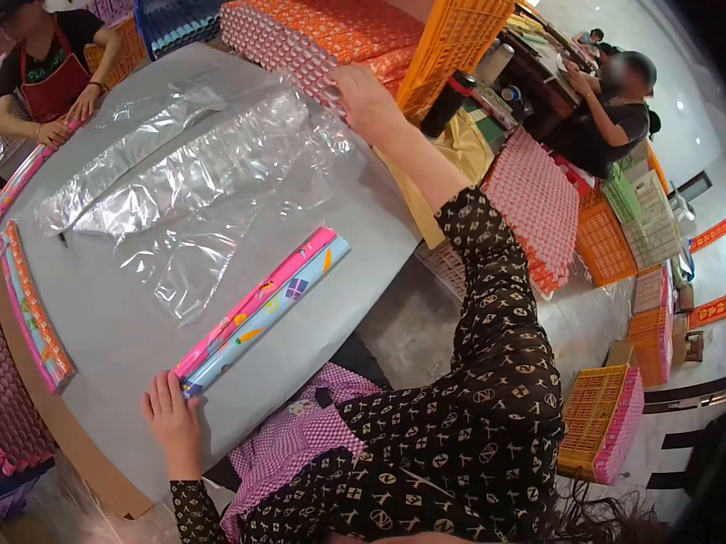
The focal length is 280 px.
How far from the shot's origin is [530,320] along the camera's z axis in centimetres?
23.0

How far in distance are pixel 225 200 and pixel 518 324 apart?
502 mm

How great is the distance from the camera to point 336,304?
1.617ft

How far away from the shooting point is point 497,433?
0.154 m

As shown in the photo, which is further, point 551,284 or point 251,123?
point 551,284

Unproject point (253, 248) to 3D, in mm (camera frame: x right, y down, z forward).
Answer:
(-188, -41, 459)

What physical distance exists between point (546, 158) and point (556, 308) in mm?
865

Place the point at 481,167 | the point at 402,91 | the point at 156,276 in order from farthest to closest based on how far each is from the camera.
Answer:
the point at 481,167
the point at 402,91
the point at 156,276

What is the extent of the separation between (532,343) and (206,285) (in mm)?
469

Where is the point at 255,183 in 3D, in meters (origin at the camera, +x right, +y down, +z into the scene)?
(-0.205, -0.173, 0.497)

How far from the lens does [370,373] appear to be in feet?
1.775

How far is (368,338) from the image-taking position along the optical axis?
100.2 centimetres

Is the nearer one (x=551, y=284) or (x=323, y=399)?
(x=323, y=399)

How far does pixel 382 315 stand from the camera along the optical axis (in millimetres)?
1065

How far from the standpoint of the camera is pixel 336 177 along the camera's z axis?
0.554 m

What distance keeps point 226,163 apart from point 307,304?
329 millimetres

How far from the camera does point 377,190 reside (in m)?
0.578

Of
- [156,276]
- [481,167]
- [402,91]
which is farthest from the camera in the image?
[481,167]

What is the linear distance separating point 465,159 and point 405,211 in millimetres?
277

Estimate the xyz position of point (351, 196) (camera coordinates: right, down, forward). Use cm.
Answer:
(-2.2, -15.1, 54.7)

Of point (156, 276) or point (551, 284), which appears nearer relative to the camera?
point (156, 276)

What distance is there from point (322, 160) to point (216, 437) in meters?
0.573

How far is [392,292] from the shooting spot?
1117mm
